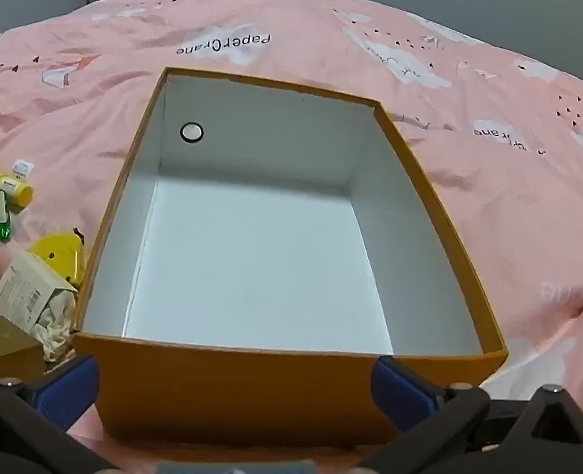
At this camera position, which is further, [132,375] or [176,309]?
[176,309]

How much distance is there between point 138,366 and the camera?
16.7cm

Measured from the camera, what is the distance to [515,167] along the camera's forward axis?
42.8cm

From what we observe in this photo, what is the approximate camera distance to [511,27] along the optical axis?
173.2 centimetres

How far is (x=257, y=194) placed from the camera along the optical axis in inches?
16.80

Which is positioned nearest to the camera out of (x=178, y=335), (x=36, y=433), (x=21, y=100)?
(x=36, y=433)

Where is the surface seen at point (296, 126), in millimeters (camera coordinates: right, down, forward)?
(6, -109, 409)

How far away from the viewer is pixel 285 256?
373 mm

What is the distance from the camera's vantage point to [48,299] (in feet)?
0.851

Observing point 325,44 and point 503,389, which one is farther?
point 325,44

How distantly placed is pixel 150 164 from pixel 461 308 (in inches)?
10.35

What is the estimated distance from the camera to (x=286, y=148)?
0.427 metres

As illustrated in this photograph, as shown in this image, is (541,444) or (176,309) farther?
(176,309)

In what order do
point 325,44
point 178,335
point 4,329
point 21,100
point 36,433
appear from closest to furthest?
point 36,433 → point 4,329 → point 178,335 → point 21,100 → point 325,44

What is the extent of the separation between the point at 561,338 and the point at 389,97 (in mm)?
457

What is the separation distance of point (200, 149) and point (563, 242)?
1.201 feet

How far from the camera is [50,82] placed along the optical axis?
507 mm

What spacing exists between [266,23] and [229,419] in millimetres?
676

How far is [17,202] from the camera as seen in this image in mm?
335

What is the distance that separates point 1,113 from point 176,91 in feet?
0.859

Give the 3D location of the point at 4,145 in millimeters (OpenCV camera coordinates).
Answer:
(-316, -108, 385)

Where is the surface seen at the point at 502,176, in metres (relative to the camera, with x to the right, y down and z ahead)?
(0.232, -0.067, 0.419)

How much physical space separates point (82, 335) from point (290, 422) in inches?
4.73
